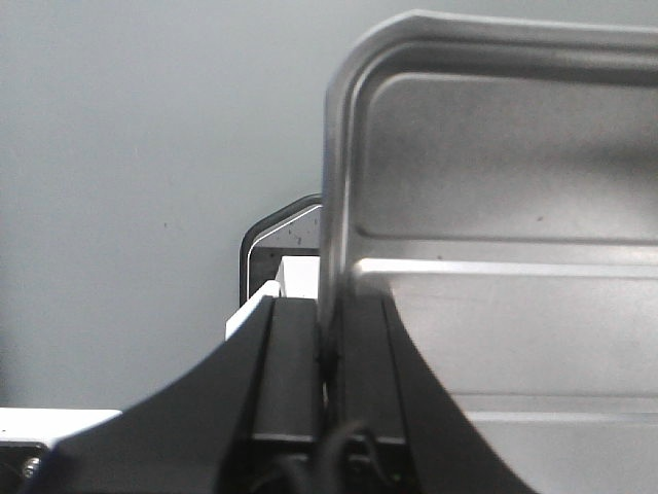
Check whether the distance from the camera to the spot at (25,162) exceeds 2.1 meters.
no
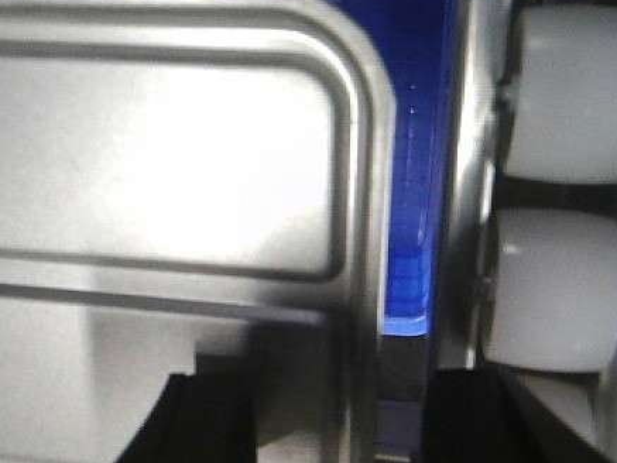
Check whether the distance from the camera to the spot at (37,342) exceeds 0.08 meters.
yes
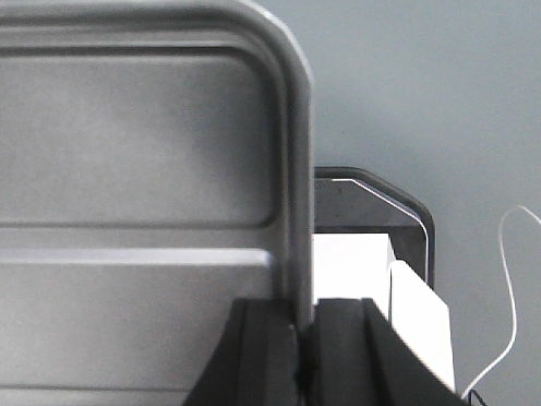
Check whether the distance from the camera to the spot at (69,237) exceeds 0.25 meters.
no
